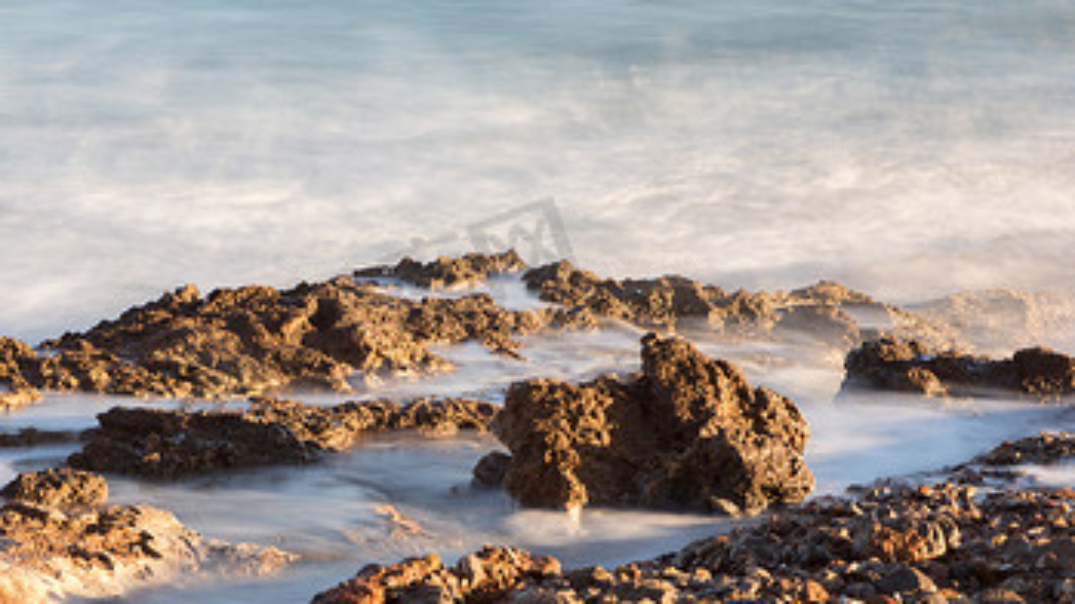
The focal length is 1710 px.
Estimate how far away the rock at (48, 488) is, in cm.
608.2
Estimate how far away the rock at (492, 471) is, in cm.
668.8
